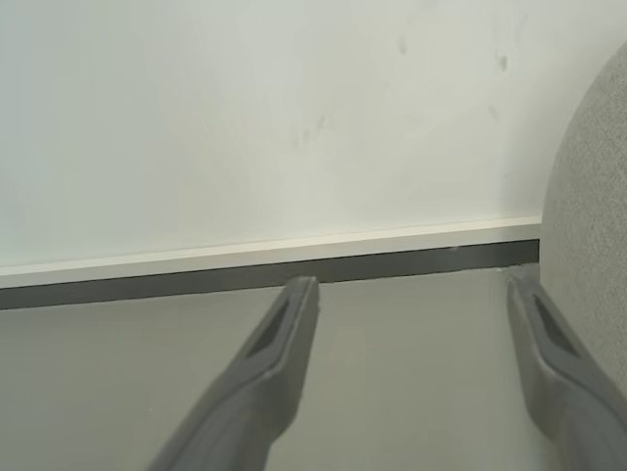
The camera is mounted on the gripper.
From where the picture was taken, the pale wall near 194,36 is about 440mm away.
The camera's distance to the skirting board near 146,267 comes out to 632mm.
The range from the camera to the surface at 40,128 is 530mm.
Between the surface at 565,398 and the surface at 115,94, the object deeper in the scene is the surface at 115,94.
